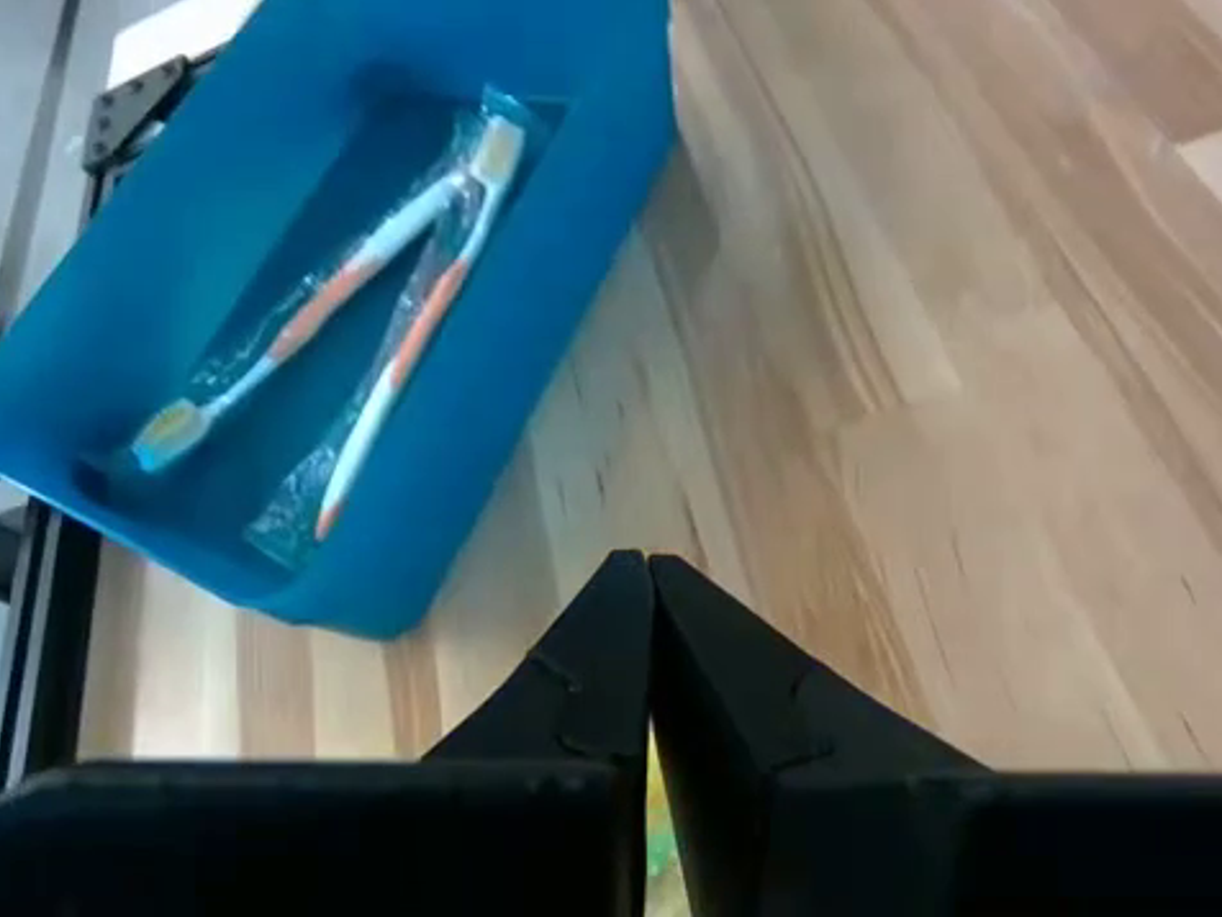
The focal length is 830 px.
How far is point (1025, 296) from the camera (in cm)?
25.2
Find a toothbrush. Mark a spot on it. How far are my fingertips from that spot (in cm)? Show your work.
Where the fingertips would meet: at (647, 607), depth ~ 11.0 cm
Toothbrush: at (180, 427), depth ~ 32.5 cm
Ahead = object depth - fingertip depth = 32.5 - 11.0 = 21.5 cm
Right of the fingertips ~ -16.3 cm
Down from the fingertips ~ -3.2 cm
Distance = sqrt(ahead**2 + right**2 + down**2) = sqrt(21.5**2 + (-16.3)**2 + (-3.2)**2) = 27.2 cm
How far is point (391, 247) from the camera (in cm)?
33.7
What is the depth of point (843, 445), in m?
0.250
